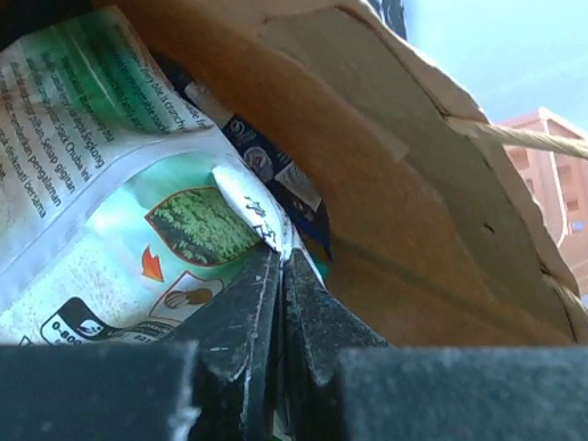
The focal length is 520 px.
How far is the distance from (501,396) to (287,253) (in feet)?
0.335

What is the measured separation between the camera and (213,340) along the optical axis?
8.1 centimetres

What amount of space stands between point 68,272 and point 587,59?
0.726m

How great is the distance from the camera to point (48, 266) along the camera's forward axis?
13.6 cm

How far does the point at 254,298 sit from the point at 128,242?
2.03 inches

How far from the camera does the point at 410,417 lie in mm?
32

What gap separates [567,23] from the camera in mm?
685

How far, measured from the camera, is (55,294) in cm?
13.5

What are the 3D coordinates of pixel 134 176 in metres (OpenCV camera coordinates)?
(-0.043, -0.012, 0.140)

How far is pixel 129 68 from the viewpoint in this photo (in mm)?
148

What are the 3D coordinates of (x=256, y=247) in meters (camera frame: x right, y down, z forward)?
(-0.010, 0.007, 0.137)

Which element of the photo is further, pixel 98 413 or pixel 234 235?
pixel 234 235

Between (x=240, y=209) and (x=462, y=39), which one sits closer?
(x=240, y=209)

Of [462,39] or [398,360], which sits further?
[462,39]

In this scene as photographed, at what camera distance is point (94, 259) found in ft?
0.446

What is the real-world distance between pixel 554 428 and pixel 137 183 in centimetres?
12.4

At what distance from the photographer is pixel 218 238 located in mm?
137
